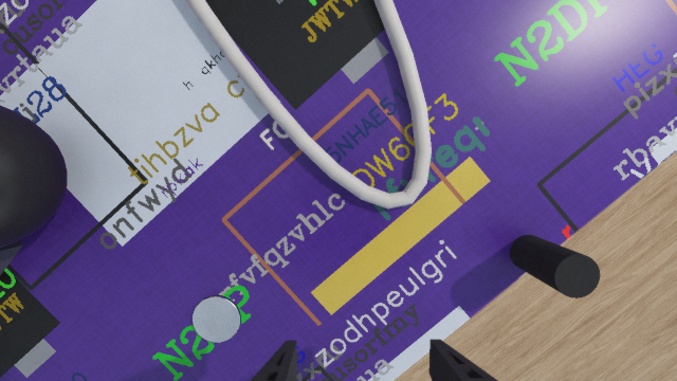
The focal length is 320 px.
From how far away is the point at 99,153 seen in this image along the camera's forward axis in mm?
146

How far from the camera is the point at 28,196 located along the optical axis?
11.4 cm

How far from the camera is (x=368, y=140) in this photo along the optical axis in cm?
14.4

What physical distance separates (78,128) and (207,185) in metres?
0.062

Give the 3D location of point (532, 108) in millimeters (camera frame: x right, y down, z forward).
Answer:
(86, -36, 143)

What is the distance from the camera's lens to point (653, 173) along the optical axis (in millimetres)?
1056

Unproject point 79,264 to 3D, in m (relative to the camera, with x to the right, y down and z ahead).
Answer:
(-0.120, 0.034, 0.150)

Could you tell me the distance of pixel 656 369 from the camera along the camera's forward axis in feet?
3.667

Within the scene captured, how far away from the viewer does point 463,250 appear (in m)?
0.149

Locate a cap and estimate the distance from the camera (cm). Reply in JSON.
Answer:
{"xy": [555, 266], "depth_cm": 11.8}

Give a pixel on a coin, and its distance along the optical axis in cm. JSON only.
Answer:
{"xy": [217, 319], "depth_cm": 15.0}

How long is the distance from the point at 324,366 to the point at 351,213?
7.5 cm

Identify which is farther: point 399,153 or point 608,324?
point 608,324

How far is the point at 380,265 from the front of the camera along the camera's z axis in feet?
0.491

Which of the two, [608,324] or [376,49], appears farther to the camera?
[608,324]

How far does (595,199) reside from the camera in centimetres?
14.6

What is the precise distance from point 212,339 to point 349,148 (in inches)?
4.30
